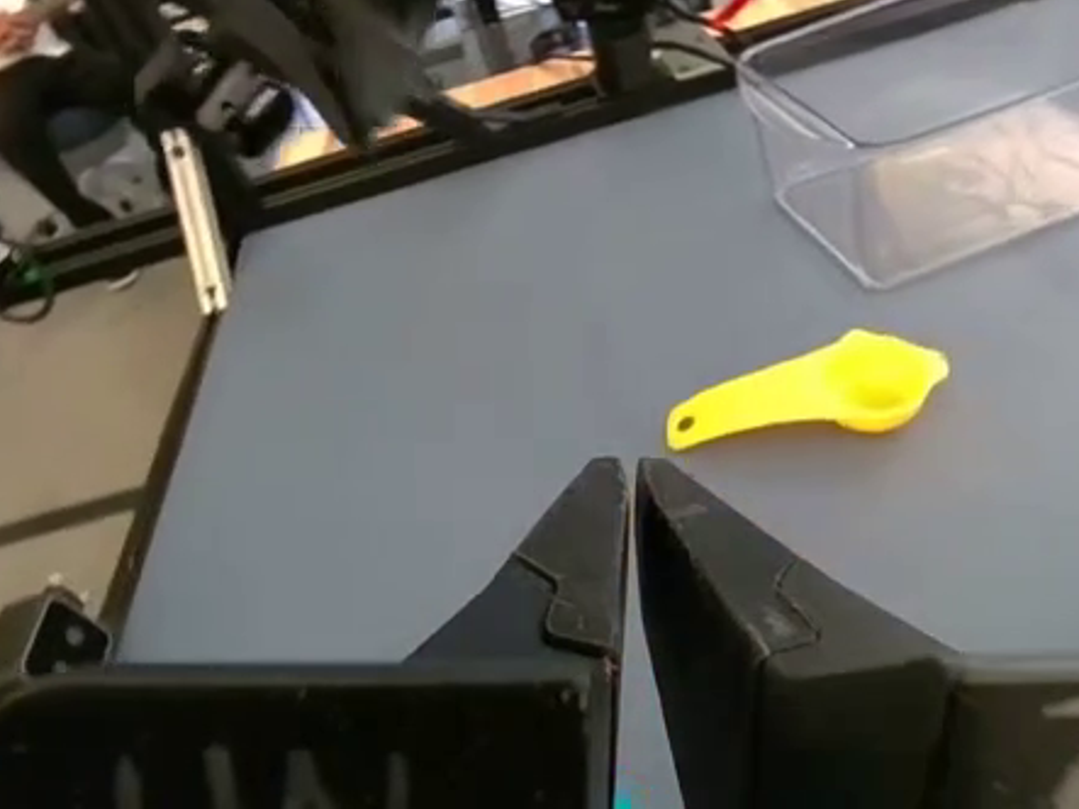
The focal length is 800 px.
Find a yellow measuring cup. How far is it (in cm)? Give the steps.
Pixel: (856, 383)
Edges: (696, 396), (946, 374)
Apparent size = sqrt((946 - 696)^2 + (396 - 374)^2) = 251 px
Actual size ≈ 11.6 cm
Distance from the camera = focal length * actual size / apparent size = 800 * 11.6 / 251 = 37.0 cm
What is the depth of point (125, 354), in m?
0.699
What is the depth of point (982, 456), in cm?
35.2
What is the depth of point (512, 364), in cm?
49.2
